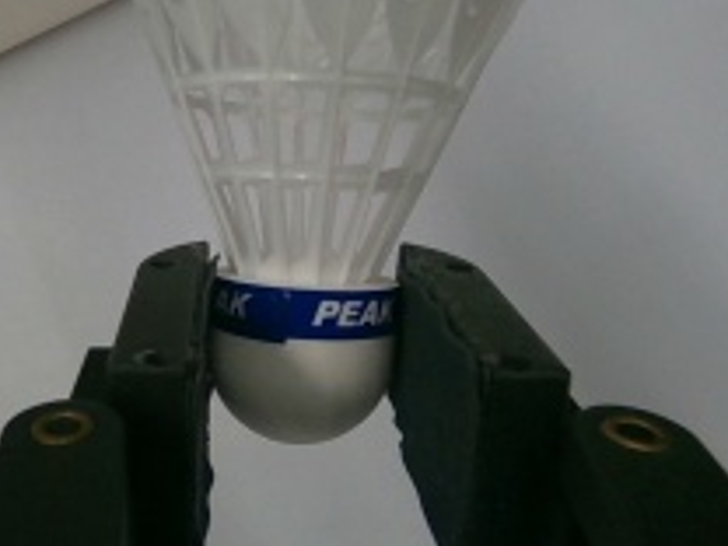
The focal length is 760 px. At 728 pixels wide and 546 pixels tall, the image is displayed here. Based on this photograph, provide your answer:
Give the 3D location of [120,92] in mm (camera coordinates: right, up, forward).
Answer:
(-88, 66, 264)

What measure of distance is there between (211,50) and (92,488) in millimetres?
46

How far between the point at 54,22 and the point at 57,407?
0.236 metres

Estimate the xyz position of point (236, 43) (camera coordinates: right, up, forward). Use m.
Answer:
(-0.013, 0.024, 0.078)

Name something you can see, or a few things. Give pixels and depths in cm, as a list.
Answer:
- white shuttlecock (334, 54): 7.8 cm

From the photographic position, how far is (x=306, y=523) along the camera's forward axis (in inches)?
8.79

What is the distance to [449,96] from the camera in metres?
0.086

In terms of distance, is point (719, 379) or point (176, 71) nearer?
point (176, 71)

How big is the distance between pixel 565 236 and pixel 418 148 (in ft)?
0.583

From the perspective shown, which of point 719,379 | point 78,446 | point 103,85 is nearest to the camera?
point 78,446

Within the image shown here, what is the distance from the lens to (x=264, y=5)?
75 mm

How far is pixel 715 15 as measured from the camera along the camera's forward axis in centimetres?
28.3

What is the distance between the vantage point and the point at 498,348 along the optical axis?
7.9cm

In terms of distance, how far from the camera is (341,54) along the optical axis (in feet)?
0.256

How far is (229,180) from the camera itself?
8.5 cm

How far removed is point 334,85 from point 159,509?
4.6cm

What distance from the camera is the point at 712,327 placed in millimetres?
249

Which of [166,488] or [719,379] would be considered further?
[719,379]
